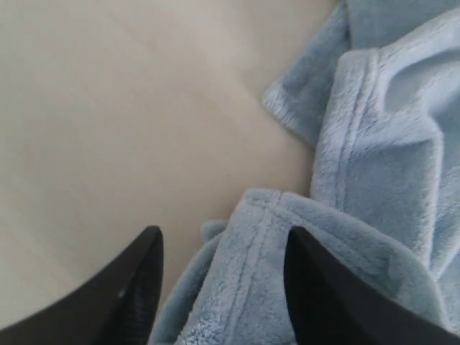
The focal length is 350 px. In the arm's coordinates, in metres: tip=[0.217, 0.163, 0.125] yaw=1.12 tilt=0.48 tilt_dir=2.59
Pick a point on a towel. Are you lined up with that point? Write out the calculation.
Towel: pixel (381, 144)
Where the gripper would land: (215, 226)
Error right in the picture ~ 0.110 m
Error up in the picture ~ 0.058 m
Picture right, in the arm's axes = (cos(yaw), sin(yaw)) = (cos(1.12), sin(1.12)) = (0.436, 0.900)
Picture up, in the arm's axes = (-sin(yaw), cos(yaw)) = (-0.900, 0.436)
Move = error right * picture right + error up * picture up = 0.110 * (0.436, 0.900) + 0.058 * (-0.900, 0.436) = (-0.004, 0.124) m
New position = tip + move = (0.217, 0.163) + (-0.004, 0.124) = (0.213, 0.287) m
Length of the move = sqrt((-0.004)**2 + 0.124**2) = 0.124 m
Lined up (within 0.02 m)? 0.124 >= 0.02, so no
